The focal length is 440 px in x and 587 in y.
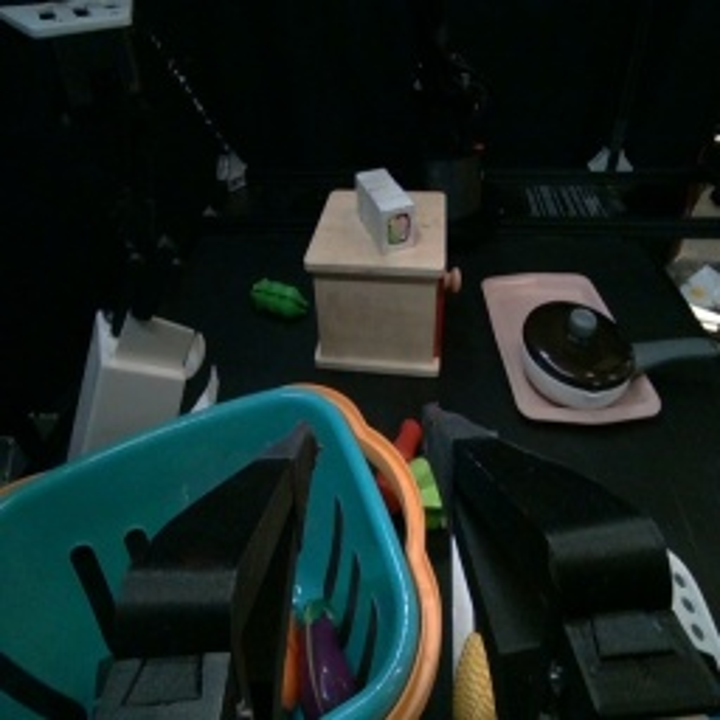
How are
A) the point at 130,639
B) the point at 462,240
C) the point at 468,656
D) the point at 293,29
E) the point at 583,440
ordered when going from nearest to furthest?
the point at 130,639, the point at 468,656, the point at 583,440, the point at 462,240, the point at 293,29

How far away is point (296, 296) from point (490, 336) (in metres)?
0.289

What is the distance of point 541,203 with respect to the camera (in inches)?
37.17

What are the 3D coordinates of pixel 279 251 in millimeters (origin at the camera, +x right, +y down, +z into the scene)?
(-151, -157, 820)

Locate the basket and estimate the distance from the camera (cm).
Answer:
(364,507), 27.0 cm

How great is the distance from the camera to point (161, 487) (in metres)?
0.309

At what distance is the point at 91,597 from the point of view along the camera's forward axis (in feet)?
0.966

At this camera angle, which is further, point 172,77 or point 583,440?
point 172,77

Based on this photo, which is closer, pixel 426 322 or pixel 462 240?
pixel 426 322

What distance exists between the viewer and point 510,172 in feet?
3.429

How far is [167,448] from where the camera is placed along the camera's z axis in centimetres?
30.4

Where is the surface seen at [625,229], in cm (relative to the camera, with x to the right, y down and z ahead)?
(49.2, -18.8, 81.3)

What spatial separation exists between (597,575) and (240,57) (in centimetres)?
113.9

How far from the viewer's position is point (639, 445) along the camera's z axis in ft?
1.607

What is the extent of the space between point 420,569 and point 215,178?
97.9 cm

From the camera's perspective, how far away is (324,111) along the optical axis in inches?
41.25

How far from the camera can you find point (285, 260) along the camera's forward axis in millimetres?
798

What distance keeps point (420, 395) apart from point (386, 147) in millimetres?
663
